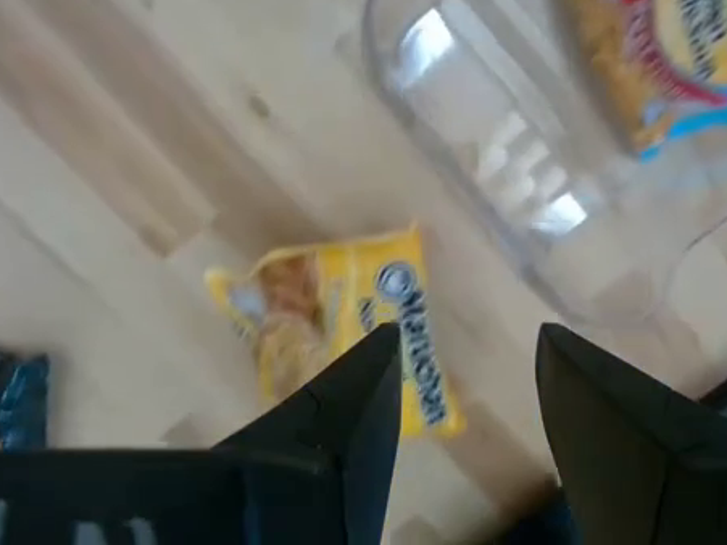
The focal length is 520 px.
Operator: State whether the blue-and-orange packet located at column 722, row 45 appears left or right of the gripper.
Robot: right
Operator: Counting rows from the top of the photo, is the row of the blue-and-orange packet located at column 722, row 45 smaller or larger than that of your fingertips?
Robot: smaller
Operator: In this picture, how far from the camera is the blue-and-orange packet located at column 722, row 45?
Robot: 22.0 centimeters
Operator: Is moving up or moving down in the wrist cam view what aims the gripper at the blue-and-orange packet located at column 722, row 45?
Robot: up
